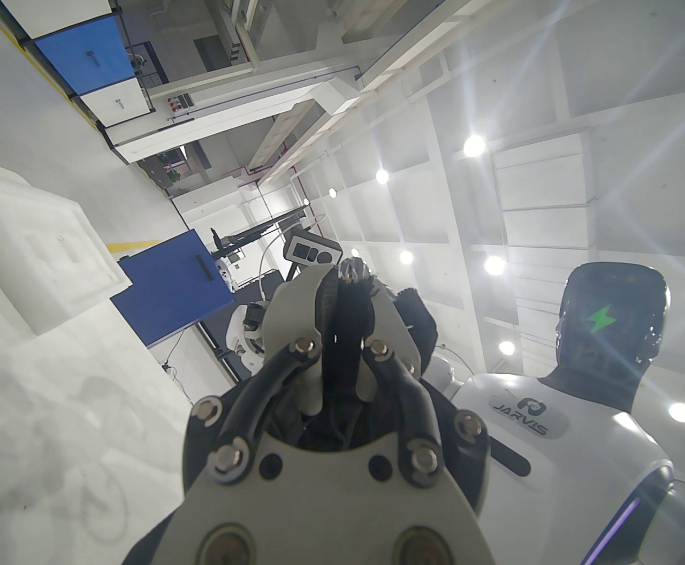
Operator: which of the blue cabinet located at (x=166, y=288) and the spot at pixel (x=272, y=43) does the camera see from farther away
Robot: The spot at pixel (x=272, y=43), it's more distant.
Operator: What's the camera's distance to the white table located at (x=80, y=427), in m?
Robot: Estimated at 0.27 m.
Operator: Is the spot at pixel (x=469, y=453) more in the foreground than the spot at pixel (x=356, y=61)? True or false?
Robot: True
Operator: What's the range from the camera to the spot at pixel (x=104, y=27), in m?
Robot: Around 2.33 m.
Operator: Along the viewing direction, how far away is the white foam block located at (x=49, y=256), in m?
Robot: It's 0.34 m away.
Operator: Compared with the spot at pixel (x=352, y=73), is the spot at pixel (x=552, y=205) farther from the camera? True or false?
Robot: False
